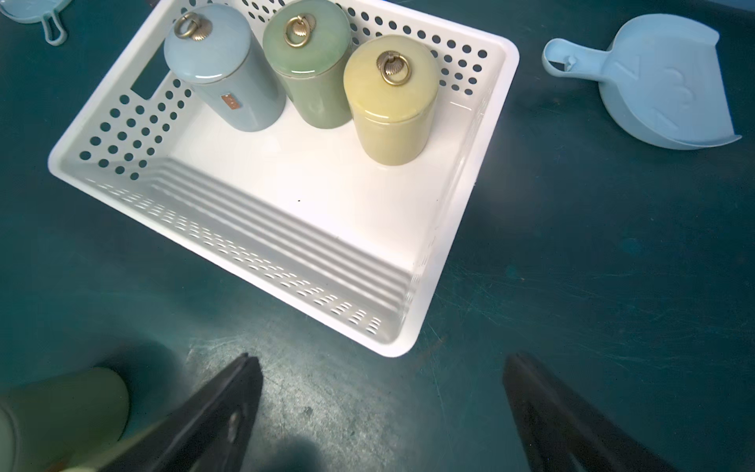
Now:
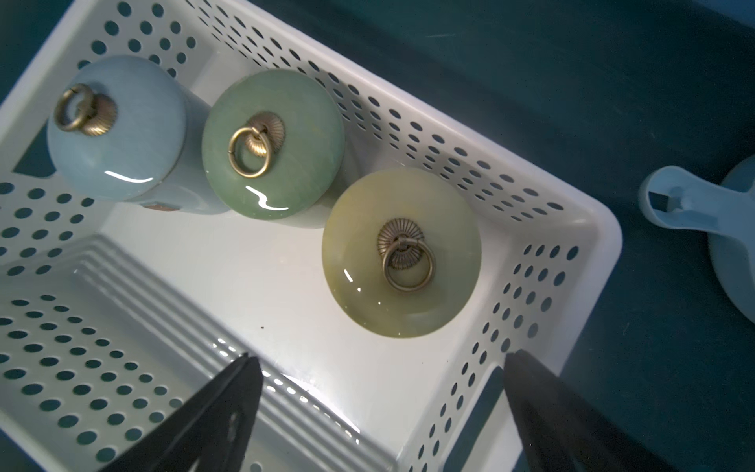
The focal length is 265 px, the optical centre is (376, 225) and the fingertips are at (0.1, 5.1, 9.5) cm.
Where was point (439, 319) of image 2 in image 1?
[417, 101]
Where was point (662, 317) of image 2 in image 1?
[581, 148]
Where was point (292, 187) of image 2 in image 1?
[322, 50]
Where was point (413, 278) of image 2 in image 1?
[399, 77]
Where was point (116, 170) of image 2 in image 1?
[208, 62]
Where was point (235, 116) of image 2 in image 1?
[284, 20]
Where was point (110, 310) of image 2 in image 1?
[181, 207]
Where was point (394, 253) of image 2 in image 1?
[386, 64]
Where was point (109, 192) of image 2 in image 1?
[204, 73]
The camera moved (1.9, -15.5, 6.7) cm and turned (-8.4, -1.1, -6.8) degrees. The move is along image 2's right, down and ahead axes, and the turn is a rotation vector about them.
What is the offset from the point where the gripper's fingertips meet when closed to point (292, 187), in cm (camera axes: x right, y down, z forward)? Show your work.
In image 1: (322, 50)
Lens distortion: small, but non-square pixels can throw off triangulation
Estimated depth ≈ 13.7 cm
Right of the camera = (x - centre x) × depth / focal length = (292 - 376) × 13.7 / 265 = -4.3 cm
Down from the camera = (y - centre y) × depth / focal length = (187 - 225) × 13.7 / 265 = -2.0 cm
From the fingertips = (right, down, depth) - fingertips = (-4.3, -2.0, 13.7) - (0.1, 5.1, 9.5) = (-4.4, -7.1, 4.2) cm
Between the fingers? no
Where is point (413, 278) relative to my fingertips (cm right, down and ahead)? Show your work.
In image 1: (399, 77)
Lens distortion: small, but non-square pixels can throw off triangulation
Estimated depth ≈ 12.3 cm
Right of the camera ≈ 1.7 cm
Down from the camera ≈ 2.3 cm
From the fingertips = (right, down, depth) - fingertips = (1.7, 2.3, 12.3) - (0.1, 5.1, 9.5) = (1.6, -2.8, 2.8) cm
Between the fingers? no
